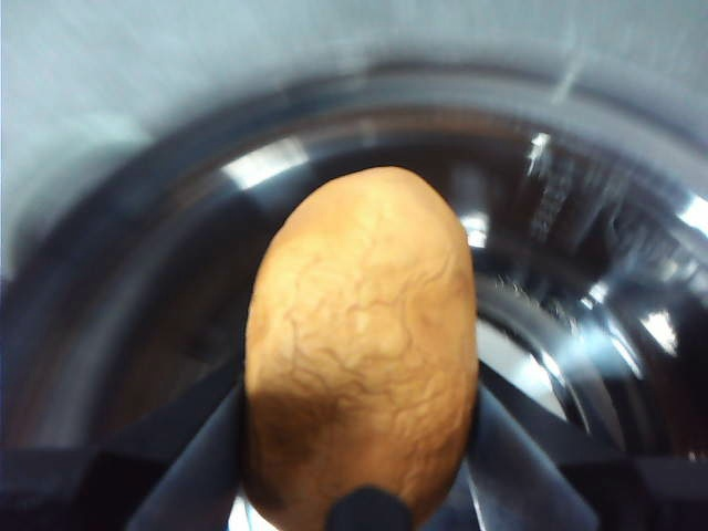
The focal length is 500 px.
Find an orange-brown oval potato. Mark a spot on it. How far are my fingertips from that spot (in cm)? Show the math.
Where the fingertips would meet: pixel (362, 360), depth: about 13.4 cm
Orange-brown oval potato: pixel (362, 353), depth: about 8.7 cm
Ahead = object depth - fingertip depth = 8.7 - 13.4 = -4.7 cm
Right of the fingertips: about 0.0 cm
Down from the fingertips: about -1.0 cm
Straight-line distance = sqrt(ahead^2 + right^2 + down^2) = sqrt((-4.7)^2 + 0.0^2 + (-1.0)^2) = 4.8 cm
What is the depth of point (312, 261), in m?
0.093
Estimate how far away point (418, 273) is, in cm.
9.3
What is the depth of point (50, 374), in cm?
14.7
